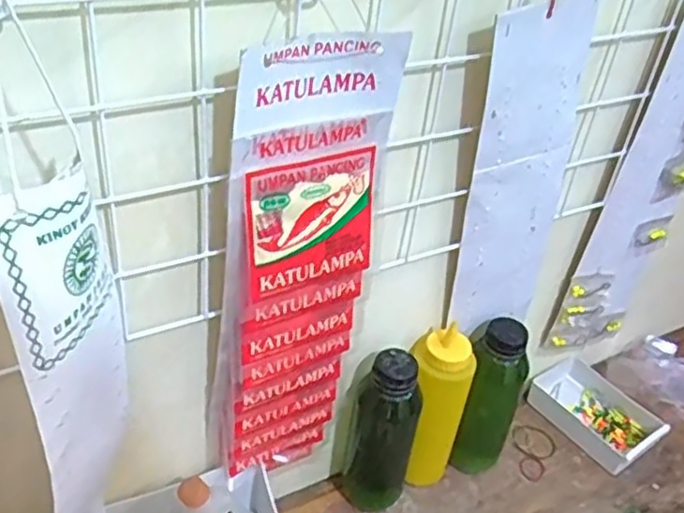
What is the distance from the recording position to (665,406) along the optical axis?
0.898 meters

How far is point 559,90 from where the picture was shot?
1.795 ft

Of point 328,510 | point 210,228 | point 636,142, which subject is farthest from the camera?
point 328,510

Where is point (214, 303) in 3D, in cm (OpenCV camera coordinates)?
(-9.4, 3.5, 52.6)

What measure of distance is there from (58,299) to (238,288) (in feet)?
0.522

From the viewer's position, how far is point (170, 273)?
0.497 meters

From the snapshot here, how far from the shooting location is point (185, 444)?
0.611 metres

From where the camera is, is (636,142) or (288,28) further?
(636,142)

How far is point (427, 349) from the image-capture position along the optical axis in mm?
680

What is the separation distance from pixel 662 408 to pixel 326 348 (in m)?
0.533

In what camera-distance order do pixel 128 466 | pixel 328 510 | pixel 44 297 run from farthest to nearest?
pixel 328 510 > pixel 128 466 > pixel 44 297

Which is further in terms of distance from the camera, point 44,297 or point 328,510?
point 328,510

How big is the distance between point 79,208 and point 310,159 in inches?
6.83

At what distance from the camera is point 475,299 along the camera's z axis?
68.1cm

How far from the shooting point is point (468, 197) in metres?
0.588

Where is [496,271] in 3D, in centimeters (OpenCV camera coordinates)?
(14.3, 1.3, 66.2)

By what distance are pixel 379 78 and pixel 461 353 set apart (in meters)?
0.311

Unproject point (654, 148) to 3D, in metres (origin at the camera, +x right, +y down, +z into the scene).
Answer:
(0.291, -0.101, 0.665)

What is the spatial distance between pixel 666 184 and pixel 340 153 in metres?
0.389

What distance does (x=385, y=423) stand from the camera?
26.82 inches

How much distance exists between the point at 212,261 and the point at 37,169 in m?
0.139

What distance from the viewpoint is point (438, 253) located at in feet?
2.033

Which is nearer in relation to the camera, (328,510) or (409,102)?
(409,102)
